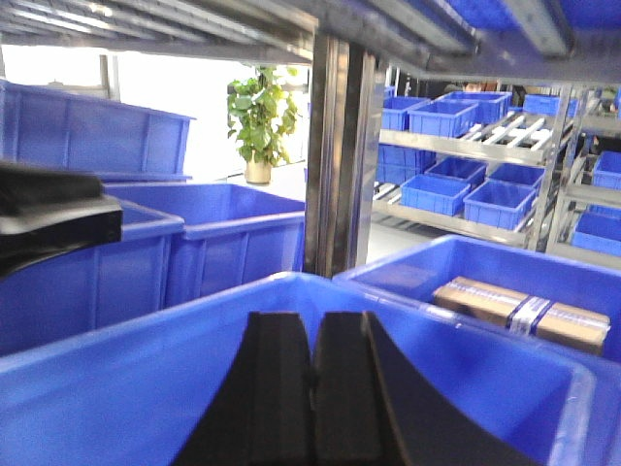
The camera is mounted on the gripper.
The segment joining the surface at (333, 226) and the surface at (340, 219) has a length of 2cm.
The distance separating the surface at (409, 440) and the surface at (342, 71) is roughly 81cm.
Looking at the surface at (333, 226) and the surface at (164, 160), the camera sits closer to the surface at (333, 226).
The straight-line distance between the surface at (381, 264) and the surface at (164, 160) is 73cm.
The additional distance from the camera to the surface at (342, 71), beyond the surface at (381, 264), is 13cm.
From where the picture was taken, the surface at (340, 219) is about 90cm away.
